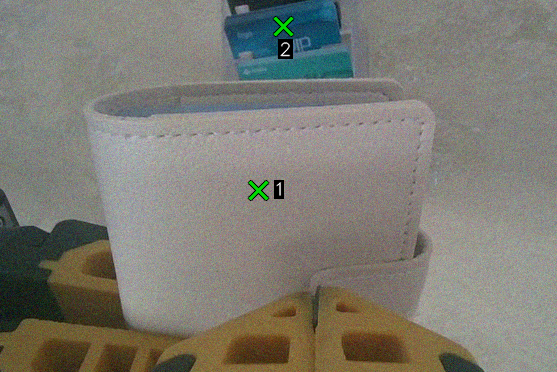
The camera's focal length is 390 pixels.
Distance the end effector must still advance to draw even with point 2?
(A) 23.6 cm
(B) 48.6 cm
A
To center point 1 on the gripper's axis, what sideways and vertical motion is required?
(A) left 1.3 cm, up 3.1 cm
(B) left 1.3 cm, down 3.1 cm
A
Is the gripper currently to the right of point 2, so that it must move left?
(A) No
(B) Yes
B
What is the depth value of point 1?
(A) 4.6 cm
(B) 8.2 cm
B
